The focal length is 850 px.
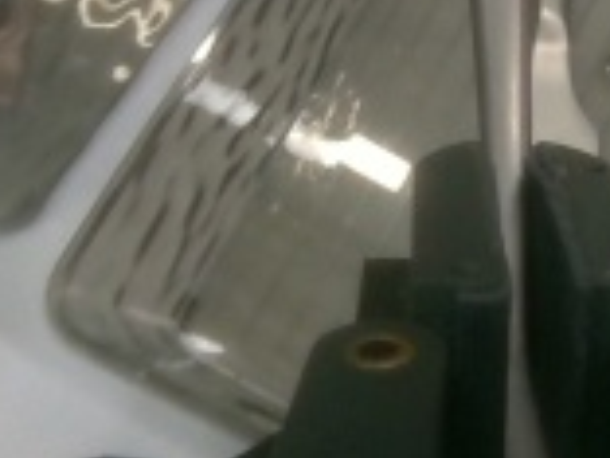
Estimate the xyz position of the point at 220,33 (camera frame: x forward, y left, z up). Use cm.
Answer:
(17.4, 1.6, 4.0)

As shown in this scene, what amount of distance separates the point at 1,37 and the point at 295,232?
8.9cm

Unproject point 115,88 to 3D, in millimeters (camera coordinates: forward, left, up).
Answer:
(248, 52, 40)

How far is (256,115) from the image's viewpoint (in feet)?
0.700

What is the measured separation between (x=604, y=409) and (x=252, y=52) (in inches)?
5.33

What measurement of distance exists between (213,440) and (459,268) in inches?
6.73

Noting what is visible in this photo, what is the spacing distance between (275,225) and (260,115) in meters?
0.036

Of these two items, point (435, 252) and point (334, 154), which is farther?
point (334, 154)

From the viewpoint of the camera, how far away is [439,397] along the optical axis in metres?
0.065

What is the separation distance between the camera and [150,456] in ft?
0.778

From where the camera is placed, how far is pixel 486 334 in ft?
0.242

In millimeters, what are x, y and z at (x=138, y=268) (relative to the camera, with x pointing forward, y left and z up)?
(194, 35, -8)

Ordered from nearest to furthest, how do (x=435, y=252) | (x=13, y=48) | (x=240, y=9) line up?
1. (x=435, y=252)
2. (x=240, y=9)
3. (x=13, y=48)

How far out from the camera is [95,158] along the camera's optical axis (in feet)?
0.831

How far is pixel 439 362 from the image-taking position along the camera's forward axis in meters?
0.068

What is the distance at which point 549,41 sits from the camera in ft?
0.774

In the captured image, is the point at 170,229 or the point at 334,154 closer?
the point at 170,229

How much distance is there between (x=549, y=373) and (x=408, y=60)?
174 millimetres

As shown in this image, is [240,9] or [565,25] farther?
[565,25]

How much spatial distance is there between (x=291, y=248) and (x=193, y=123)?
2.57 inches

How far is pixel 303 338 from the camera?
9.25 inches

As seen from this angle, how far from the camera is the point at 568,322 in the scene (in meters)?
0.076

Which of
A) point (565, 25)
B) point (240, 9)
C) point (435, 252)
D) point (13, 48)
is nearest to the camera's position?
point (435, 252)
